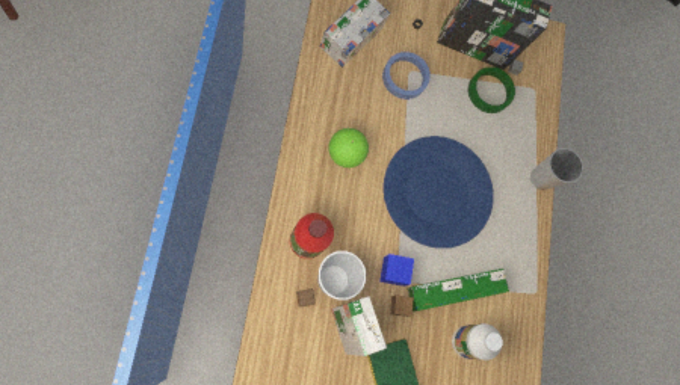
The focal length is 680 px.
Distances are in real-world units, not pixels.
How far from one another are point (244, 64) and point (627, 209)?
1.27 m

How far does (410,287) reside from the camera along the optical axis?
129.0 cm

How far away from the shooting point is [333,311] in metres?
1.27

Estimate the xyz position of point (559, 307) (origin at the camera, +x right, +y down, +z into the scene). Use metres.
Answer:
(0.646, 0.336, 2.004)

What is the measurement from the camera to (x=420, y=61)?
1392mm

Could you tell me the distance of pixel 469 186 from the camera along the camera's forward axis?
4.498 ft

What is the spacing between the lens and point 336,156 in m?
1.29

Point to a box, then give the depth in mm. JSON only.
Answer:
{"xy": [458, 290], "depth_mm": 1291}

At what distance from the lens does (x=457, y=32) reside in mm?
1367

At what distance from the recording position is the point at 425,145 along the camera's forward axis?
1.37 metres

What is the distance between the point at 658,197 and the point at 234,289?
4.411 ft

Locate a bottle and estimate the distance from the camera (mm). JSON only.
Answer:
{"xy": [476, 341], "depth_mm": 1203}

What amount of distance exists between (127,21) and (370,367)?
1.28 m

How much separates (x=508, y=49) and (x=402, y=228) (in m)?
0.43

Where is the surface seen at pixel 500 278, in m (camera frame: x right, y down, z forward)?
(0.309, 0.164, 1.309)

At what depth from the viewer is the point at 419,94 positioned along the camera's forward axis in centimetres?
138.8
